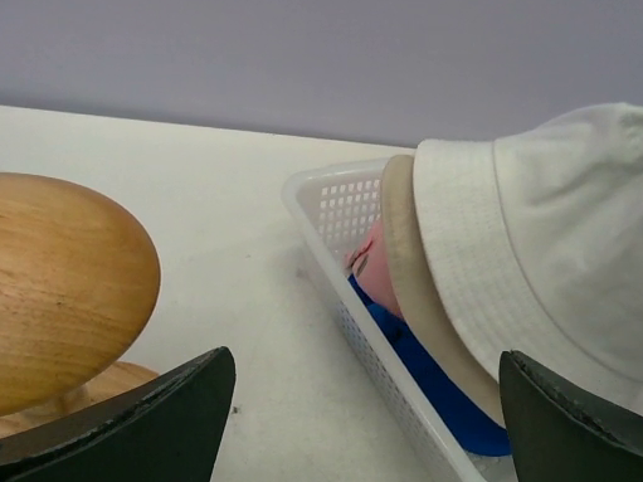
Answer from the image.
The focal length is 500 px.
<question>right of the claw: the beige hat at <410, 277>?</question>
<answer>yes</answer>
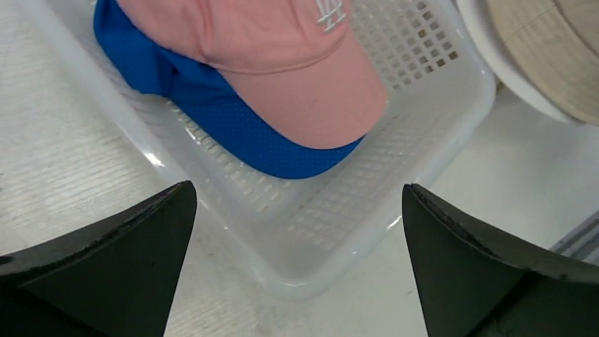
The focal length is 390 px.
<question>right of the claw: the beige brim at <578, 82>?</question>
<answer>yes</answer>
